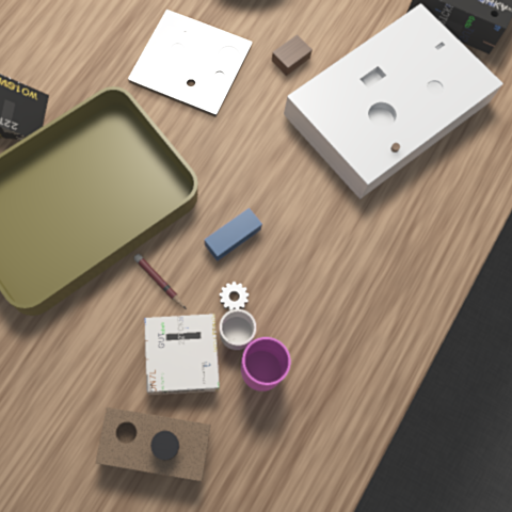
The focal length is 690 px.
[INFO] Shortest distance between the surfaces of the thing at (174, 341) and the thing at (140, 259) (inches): 0.5
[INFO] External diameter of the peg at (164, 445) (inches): 1.1
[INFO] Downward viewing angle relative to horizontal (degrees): 71
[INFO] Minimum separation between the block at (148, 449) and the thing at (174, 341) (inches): 0.9
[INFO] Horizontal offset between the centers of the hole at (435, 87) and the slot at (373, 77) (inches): 2.9
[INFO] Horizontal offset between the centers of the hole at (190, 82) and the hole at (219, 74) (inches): 1.5
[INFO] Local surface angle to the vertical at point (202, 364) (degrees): 90
